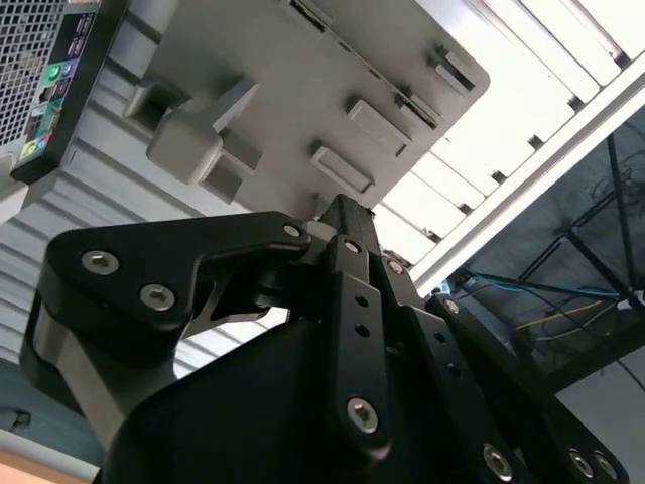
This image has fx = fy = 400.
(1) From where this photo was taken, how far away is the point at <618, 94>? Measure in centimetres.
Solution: ~31.1 centimetres
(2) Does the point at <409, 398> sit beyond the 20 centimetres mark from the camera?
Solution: no
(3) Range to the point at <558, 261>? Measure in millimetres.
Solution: ~1343 millimetres
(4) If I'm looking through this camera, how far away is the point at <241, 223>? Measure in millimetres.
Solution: ~108 millimetres
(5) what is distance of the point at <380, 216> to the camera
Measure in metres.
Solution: ~0.374 metres
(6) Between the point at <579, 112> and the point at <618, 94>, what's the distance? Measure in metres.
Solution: ~0.028 metres
